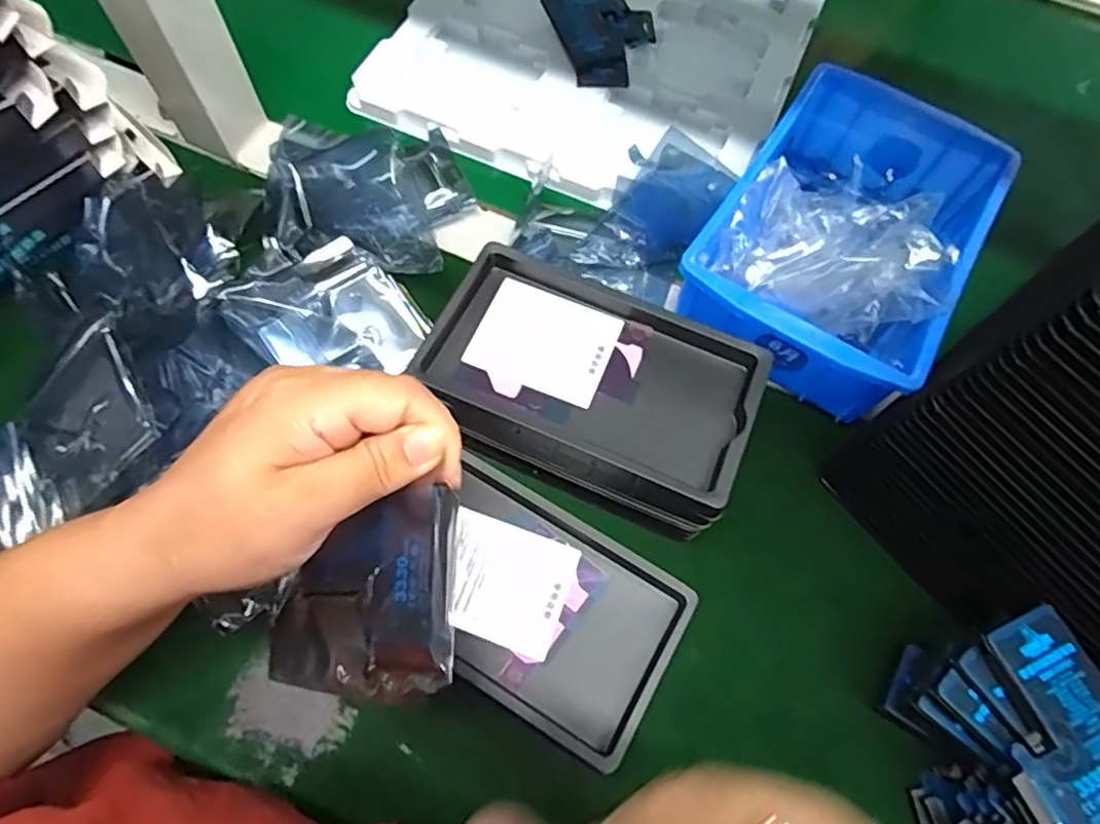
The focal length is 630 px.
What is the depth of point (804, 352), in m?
0.345
